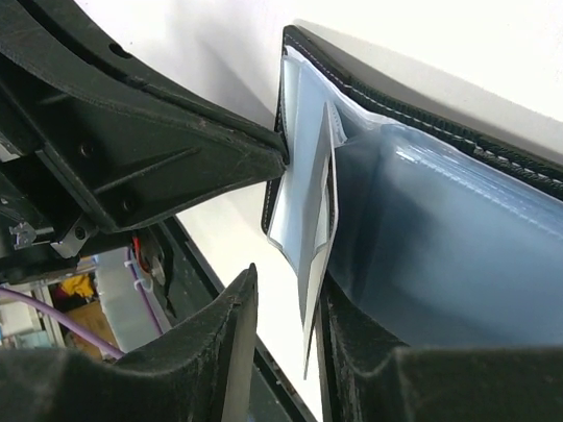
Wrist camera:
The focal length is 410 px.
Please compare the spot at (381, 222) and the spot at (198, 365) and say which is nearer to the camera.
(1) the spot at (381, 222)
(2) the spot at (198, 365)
(2)
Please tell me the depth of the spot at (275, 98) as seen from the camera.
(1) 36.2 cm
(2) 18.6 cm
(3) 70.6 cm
(2)
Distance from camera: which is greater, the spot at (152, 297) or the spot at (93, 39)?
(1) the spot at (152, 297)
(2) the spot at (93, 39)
(1)
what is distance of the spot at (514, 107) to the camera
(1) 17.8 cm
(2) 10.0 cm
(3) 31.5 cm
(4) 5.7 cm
(2)
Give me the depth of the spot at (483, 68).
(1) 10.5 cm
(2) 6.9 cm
(1)
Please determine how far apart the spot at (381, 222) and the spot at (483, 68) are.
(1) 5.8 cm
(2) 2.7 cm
(1)
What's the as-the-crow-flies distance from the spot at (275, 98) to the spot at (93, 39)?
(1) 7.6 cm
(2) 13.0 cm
(1)
